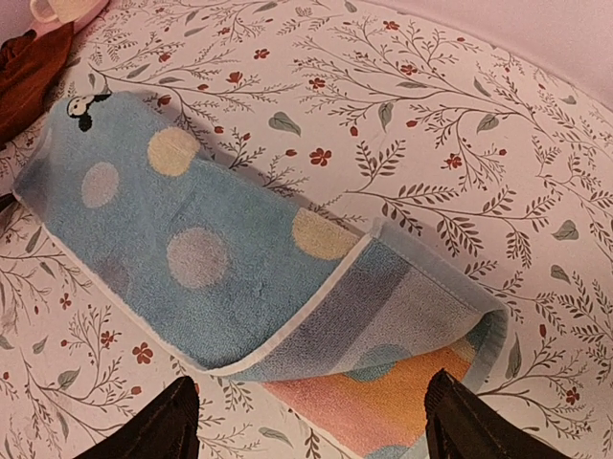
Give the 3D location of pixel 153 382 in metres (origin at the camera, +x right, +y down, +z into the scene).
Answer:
(-0.110, 0.111, 0.197)

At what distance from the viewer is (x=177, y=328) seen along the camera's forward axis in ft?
0.678

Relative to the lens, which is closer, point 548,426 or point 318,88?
point 548,426

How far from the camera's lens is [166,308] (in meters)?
0.212

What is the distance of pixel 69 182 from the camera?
261mm

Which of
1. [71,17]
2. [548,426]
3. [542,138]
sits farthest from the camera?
[71,17]

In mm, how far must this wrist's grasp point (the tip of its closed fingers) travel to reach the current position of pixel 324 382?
108

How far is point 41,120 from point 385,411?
476 mm

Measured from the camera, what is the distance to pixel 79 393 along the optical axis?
19.4cm

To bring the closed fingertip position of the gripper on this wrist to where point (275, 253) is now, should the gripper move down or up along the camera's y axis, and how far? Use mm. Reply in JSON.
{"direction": "up", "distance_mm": 35}

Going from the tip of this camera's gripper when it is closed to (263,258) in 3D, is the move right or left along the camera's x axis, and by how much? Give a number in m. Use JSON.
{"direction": "left", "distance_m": 0.031}

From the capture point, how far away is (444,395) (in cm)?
8.0

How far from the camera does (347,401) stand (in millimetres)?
185

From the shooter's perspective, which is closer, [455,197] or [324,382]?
[324,382]

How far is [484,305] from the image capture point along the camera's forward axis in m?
0.176

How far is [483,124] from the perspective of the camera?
0.252 m

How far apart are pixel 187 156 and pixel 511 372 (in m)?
0.289

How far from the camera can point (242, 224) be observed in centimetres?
22.7

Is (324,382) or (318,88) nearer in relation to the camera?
(324,382)

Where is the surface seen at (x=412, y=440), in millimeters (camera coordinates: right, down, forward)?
(68, 138, 173)

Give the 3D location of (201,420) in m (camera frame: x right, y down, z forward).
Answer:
(-0.072, 0.131, 0.187)

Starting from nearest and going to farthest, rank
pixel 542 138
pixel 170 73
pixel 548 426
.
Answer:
pixel 548 426 → pixel 542 138 → pixel 170 73

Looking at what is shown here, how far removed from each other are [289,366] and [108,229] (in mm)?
183

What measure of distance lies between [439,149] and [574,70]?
24.4cm

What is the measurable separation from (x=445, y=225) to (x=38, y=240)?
363 mm

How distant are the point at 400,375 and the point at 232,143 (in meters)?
0.216

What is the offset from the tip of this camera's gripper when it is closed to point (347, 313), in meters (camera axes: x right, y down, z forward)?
(0.023, 0.000, 0.102)
